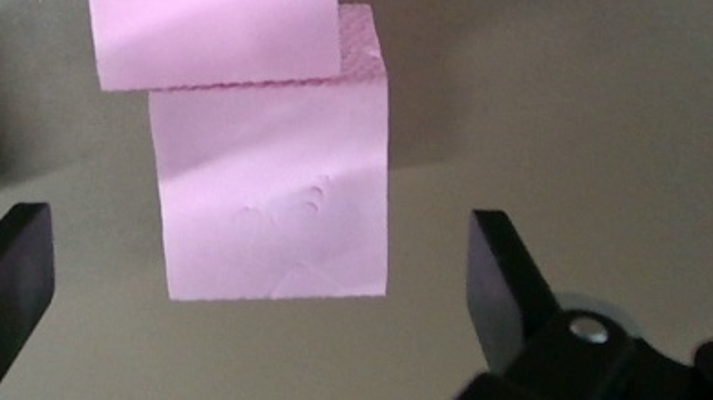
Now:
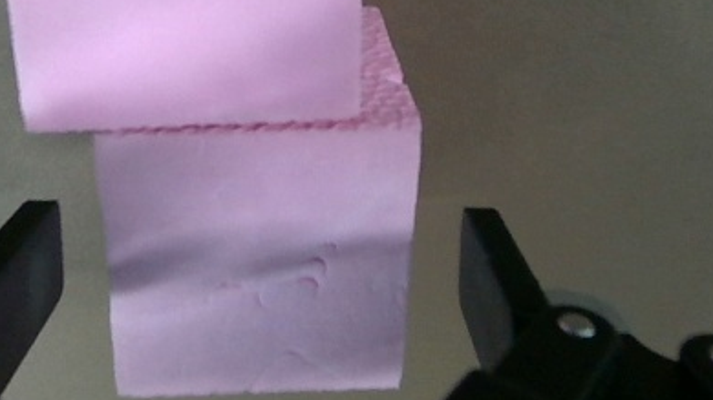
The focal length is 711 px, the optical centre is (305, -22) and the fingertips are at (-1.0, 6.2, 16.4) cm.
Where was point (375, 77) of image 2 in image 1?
[358, 52]
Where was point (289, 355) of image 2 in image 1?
[298, 267]
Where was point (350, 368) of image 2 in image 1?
[345, 278]
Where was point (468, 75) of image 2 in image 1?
[446, 57]
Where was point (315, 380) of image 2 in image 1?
[319, 289]
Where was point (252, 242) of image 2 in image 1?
[266, 173]
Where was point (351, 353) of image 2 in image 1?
[346, 266]
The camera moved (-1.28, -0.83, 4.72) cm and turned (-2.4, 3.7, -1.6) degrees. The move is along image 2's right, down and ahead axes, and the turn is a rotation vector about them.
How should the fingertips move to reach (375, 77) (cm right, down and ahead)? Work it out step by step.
In image 1: (358, 52)
Lens distortion: small
Corrected for the turn = (358, 52) rotated by (2.4, -3.7, 1.6) degrees = (310, 23)
Shift in x = 310 - 375 = -65 px
Pixels from centre = 310 - 305 = 5 px
Depth = (focal length * move right - pixels from centre * move ahead) / shift = (711 * (-1.28) - 5 * 4.72) / (-65) = (-910.08 - 23.6) / (-65) = -933.68 / (-65) = 14.4 cm
Right of the camera = (x - centre x) * depth / focal length = (375 - 305) * 14.4 / 711 = 1.4 cm
Down from the camera = (y - centre y) * depth / focal length = (77 - (-22)) * 14.4 / 711 = 2.0 cm
Offset = (right, down, depth) - fingertips = (1.4, 2.0, 14.4) - (-1.0, 6.2, 16.4) = (2.4, -4.2, -2.0) cm
If I closed now, would that point be between the fingertips? no
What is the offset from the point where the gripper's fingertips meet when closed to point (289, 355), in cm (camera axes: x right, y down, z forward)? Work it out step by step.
In image 1: (298, 267)
Lens distortion: small
Corrected for the turn = (298, 267) rotated by (2.4, -3.7, 1.6) degrees = (245, 233)
Shift in y = 233 - 355 = -122 px
Pixels from centre = 233 - (-22) = 255 px
Depth = (focal length * move down - pixels from centre * move ahead) / shift = (711 * (-0.83) - 255 * 4.72) / (-122) = (-590.13 - 1203.6) / (-122) = -1793.73 / (-122) = 14.7 cm
Right of the camera = (x - centre x) * depth / focal length = (289 - 305) * 14.7 / 711 = -0.3 cm
Down from the camera = (y - centre y) * depth / focal length = (355 - (-22)) * 14.7 / 711 = 7.8 cm
Offset = (right, down, depth) - fingertips = (-0.3, 7.8, 14.7) - (-1.0, 6.2, 16.4) = (0.7, 1.6, -1.7) cm
If I closed now, would that point be between the fingertips? maybe
